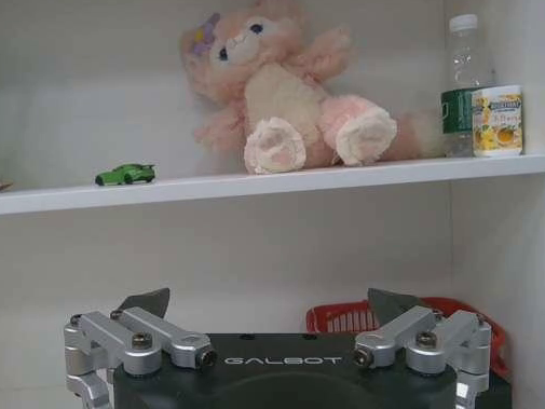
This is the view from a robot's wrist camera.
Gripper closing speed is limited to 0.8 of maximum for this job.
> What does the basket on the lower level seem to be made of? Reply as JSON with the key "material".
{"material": "plastic"}
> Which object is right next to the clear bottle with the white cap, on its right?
A white and yellow container with fruit pictures is right next to the bottle.
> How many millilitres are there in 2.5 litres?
2500 millilitres
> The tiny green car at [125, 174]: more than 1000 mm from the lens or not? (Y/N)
N
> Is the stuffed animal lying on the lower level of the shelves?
No, it's on the upper shelf.
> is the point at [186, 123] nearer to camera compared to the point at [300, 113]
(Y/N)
N
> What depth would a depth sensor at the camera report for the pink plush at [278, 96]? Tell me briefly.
Looks like 560 mm.
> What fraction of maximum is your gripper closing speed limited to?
Your gripper closing speed is limited to 0.8 of maximum.
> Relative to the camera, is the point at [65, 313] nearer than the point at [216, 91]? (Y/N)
N
